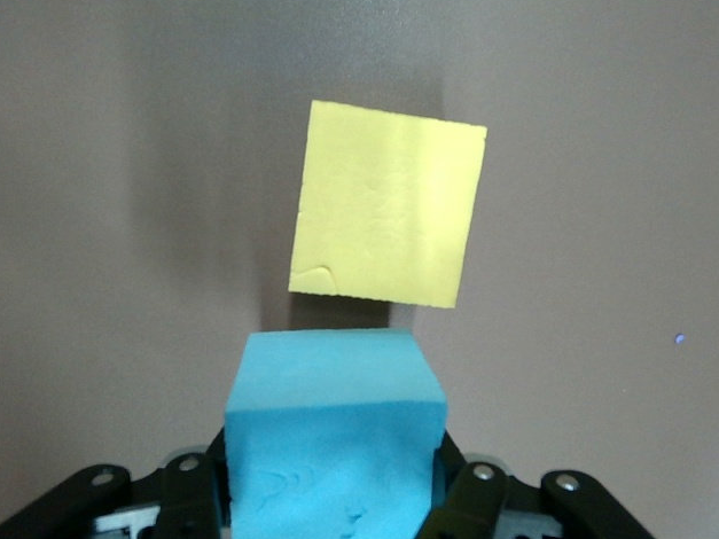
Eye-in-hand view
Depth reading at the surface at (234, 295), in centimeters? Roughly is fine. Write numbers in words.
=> twenty-one centimetres
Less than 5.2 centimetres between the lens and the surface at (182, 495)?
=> no
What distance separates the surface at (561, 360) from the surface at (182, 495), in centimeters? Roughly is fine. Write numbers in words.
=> twenty centimetres
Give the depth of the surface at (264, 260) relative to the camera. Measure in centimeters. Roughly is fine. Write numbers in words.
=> twenty-one centimetres
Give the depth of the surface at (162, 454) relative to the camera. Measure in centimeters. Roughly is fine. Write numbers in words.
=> twenty-three centimetres
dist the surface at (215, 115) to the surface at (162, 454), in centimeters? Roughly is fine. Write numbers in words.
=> seventeen centimetres
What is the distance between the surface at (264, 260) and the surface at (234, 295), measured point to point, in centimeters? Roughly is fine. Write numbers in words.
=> two centimetres
